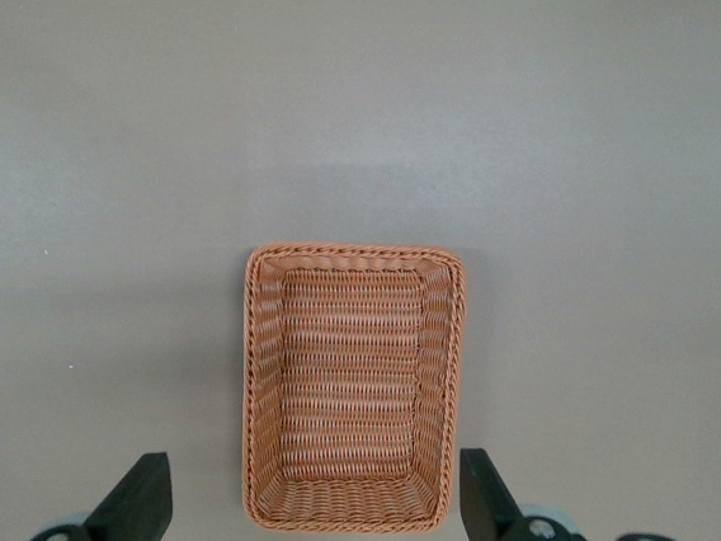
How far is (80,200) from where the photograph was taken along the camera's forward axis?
57.5cm

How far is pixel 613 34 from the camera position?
58.1 cm

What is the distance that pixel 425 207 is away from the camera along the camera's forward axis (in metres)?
0.59

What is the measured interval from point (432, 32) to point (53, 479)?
71.7cm

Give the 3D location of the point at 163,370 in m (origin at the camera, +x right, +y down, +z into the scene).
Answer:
(-0.245, 0.124, 0.600)

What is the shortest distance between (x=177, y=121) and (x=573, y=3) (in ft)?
1.57

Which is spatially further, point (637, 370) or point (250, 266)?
point (637, 370)

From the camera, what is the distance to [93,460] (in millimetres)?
604

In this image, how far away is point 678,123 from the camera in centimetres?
59.4

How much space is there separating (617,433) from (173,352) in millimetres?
574

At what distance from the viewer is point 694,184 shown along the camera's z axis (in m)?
0.60

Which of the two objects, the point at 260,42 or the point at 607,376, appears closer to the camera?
the point at 260,42

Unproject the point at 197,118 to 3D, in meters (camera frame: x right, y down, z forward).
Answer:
(-0.191, -0.177, 0.571)

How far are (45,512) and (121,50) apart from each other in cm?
57.8

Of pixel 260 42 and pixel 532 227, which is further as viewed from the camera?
pixel 532 227

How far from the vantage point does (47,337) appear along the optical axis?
58.9 cm

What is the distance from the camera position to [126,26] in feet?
1.82

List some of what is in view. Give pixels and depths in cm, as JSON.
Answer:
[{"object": "basket", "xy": [352, 394], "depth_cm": 61.0}]
